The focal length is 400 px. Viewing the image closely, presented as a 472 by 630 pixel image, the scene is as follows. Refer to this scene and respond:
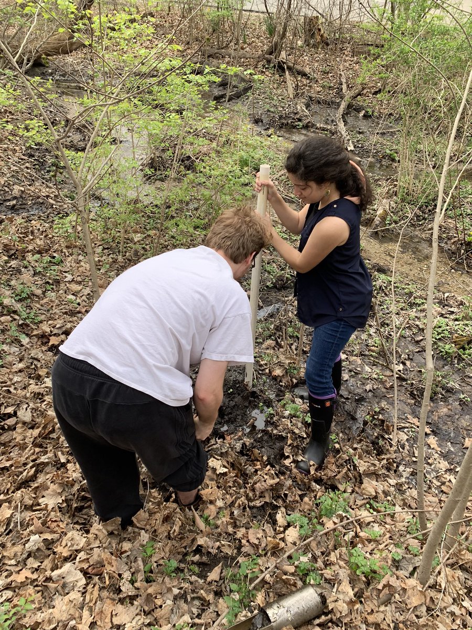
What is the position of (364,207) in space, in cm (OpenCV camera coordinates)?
(78, -66, 247)

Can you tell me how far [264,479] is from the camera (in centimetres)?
302

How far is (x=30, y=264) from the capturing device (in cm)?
482

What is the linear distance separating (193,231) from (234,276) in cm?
305

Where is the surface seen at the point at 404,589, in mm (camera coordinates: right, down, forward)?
(962, 1564, 2311)

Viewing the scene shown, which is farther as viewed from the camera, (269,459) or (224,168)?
(224,168)

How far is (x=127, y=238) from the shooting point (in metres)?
5.73

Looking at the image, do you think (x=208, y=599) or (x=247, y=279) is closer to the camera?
(x=208, y=599)

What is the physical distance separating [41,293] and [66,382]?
10.0ft

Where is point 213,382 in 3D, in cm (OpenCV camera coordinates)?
(-11, 33, 195)

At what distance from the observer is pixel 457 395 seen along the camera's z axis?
392cm

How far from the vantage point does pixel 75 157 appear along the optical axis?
4.50m

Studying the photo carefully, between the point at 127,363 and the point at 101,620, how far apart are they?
4.70 feet

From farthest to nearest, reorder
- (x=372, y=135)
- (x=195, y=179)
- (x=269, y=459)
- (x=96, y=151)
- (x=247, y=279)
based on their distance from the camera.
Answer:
(x=372, y=135) > (x=247, y=279) > (x=195, y=179) > (x=96, y=151) > (x=269, y=459)

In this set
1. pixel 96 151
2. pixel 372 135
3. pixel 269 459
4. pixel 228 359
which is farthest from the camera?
pixel 372 135

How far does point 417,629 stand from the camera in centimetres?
214

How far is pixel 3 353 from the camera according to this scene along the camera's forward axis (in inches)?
142

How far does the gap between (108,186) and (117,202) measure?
41 centimetres

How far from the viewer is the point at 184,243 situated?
215 inches

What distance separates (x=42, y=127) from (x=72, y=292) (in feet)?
5.83

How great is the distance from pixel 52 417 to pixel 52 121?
7561mm

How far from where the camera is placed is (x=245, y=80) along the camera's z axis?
40.1 feet

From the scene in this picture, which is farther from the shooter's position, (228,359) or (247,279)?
(247,279)
